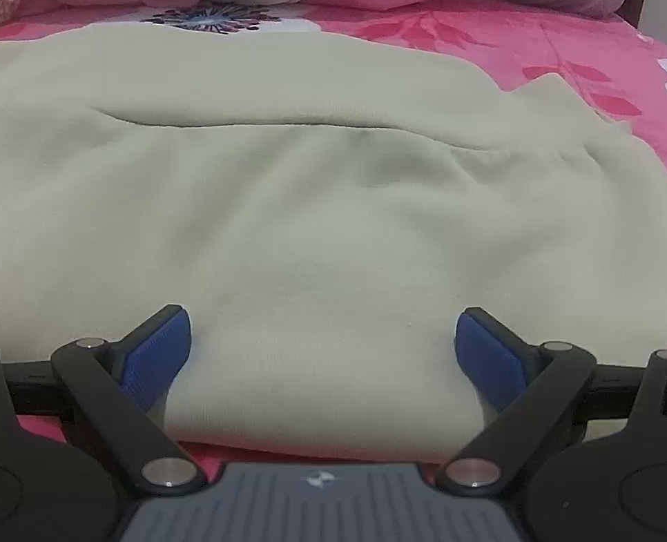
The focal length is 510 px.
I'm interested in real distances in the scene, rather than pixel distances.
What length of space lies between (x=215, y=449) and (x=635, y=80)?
523 mm

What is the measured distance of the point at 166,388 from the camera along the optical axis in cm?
11.6

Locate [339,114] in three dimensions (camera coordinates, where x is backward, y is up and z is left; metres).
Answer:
(-0.207, 0.064, -0.003)

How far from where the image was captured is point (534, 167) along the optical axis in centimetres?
20.1

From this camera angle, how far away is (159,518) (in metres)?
0.051

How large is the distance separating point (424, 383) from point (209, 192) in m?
0.104

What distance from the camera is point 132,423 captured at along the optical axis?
0.069 metres

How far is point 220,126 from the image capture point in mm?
202

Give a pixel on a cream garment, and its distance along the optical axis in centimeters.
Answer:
[283,203], 18.4 centimeters

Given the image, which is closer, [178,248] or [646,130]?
[178,248]

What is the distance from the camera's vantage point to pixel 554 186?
0.194m

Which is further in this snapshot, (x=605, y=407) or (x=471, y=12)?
(x=471, y=12)

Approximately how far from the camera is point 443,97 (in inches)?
9.33

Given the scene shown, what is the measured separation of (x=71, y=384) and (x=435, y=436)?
0.081 m

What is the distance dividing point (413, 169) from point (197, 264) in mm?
93

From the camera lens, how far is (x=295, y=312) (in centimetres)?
14.2

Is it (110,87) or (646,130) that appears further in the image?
(646,130)

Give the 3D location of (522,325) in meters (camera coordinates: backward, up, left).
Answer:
(-0.138, -0.016, -0.052)
